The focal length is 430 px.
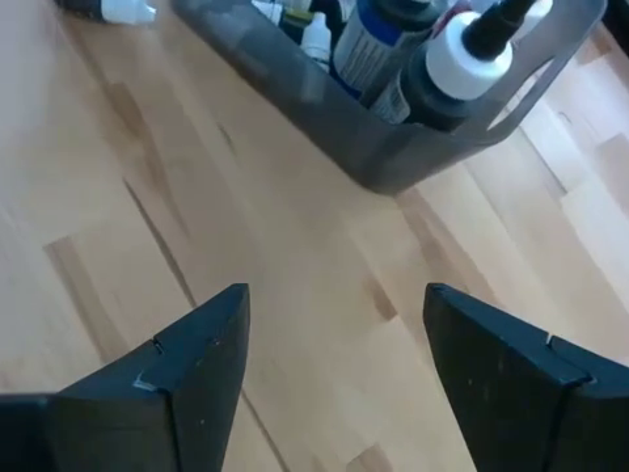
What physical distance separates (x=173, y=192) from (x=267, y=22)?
0.297ft

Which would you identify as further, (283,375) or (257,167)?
(257,167)

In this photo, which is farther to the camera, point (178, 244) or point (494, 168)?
point (494, 168)

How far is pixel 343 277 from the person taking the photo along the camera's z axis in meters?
0.218

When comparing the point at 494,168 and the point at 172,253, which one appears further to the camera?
the point at 494,168

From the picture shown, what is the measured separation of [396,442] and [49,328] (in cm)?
16.4

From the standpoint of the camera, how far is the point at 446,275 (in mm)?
234

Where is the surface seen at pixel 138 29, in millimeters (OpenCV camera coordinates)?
(-95, -111, 227)

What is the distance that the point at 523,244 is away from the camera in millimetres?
252

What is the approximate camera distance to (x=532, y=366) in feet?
0.223

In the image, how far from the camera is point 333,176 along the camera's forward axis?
0.232m

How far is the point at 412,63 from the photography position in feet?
0.544

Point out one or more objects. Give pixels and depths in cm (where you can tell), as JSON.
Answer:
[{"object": "tub", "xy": [385, 159], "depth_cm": 19.9}, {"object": "loose bottle", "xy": [110, 9]}]

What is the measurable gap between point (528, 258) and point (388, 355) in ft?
0.350

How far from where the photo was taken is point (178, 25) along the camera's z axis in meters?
0.234

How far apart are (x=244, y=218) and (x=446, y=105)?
10.7 centimetres

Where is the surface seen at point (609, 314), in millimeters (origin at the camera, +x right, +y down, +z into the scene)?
(176, 46, 254)

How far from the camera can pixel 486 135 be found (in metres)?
0.167
